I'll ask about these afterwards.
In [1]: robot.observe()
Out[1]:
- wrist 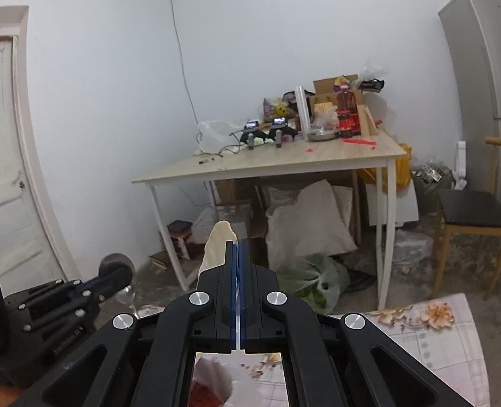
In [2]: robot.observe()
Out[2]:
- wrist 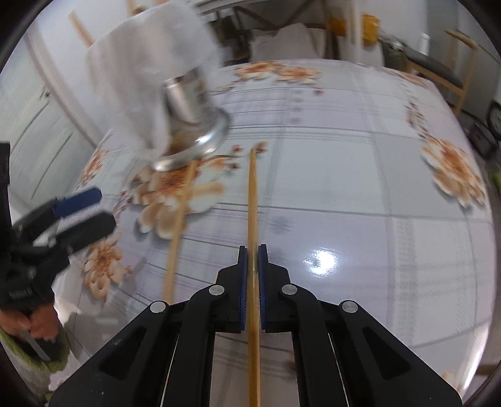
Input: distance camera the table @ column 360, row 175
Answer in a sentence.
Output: I'd estimate 0.14 m.
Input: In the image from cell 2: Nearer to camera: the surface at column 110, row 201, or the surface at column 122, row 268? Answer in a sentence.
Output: The nearer one is the surface at column 122, row 268.
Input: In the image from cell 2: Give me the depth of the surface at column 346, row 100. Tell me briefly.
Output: Roughly 0.20 m.
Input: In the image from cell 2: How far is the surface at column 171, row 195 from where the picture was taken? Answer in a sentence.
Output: That's 0.17 m.
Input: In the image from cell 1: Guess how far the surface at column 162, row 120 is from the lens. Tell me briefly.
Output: 2.00 m or so.
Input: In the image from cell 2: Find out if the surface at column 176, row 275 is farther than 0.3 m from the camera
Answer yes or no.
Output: No
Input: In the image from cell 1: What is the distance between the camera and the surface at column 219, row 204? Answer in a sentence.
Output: I'd say 1.55 m.
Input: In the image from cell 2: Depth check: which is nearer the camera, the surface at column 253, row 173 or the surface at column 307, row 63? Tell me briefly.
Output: The surface at column 253, row 173, it seems.
